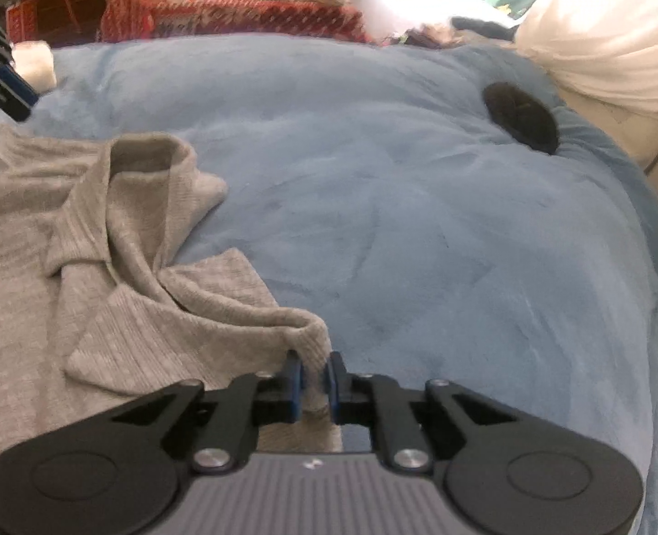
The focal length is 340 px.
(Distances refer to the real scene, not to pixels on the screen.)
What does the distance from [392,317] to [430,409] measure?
14.7cm

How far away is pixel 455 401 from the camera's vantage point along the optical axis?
79 millimetres

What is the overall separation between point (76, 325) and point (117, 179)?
0.369 feet

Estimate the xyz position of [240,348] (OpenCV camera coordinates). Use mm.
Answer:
(-42, 38, 155)

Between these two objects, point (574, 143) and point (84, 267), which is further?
point (574, 143)

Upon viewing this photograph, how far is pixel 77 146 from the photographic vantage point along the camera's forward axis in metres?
0.245

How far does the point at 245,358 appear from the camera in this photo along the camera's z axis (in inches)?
6.07

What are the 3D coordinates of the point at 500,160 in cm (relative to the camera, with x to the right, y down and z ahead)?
(29.5, -18.5, 51.2)

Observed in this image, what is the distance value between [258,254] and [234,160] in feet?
0.396

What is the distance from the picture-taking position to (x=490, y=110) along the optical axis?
0.796 meters

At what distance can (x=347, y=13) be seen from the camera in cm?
127.8

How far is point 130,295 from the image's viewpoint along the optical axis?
0.546 ft

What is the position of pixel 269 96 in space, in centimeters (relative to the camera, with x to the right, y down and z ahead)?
(-7.3, -21.6, 38.7)

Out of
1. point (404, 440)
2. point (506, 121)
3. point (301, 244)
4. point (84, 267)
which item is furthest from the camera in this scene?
point (506, 121)

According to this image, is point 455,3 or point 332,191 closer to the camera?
point 332,191

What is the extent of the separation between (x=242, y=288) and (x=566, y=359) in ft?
0.890

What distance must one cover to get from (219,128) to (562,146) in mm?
986

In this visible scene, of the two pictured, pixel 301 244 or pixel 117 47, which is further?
pixel 117 47

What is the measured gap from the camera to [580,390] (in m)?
0.218

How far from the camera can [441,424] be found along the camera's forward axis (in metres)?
0.071

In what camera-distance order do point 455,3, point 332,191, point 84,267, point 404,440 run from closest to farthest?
point 404,440 → point 84,267 → point 332,191 → point 455,3

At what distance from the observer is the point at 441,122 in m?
0.548

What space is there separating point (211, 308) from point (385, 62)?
2.082ft
